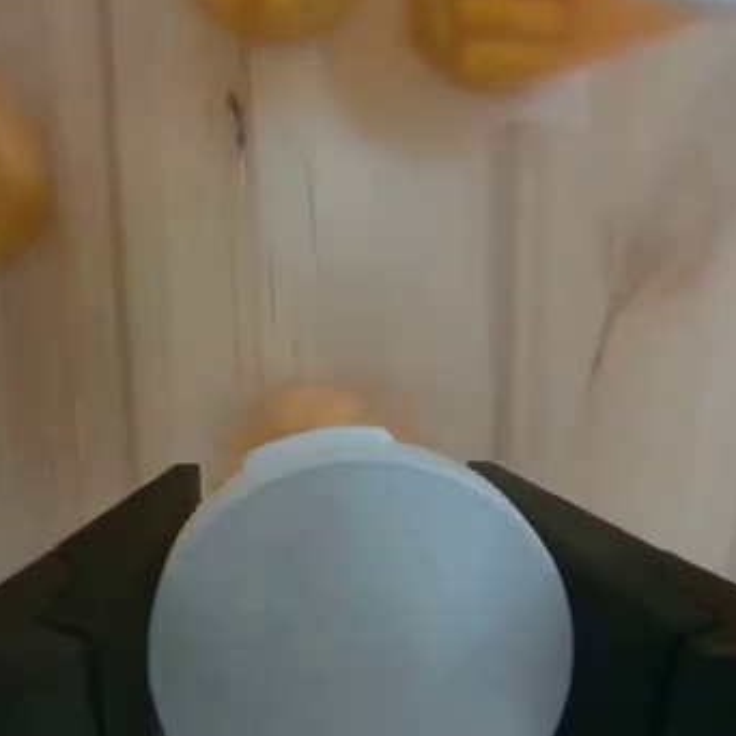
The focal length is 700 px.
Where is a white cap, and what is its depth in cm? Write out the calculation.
Position in the image: (362, 616)
Edges: (158, 590), (564, 590)
Span in pixels = 564 - 158 = 406 px
True span ≈ 4.2 cm
Depth = focal length · true span / span in pixels = 700 · 4.2 / 406 = 7.2 cm
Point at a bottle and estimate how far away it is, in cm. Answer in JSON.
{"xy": [506, 31], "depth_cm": 12.6}
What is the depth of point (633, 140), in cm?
14.7
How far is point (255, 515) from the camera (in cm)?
7.1
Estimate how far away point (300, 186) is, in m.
0.140
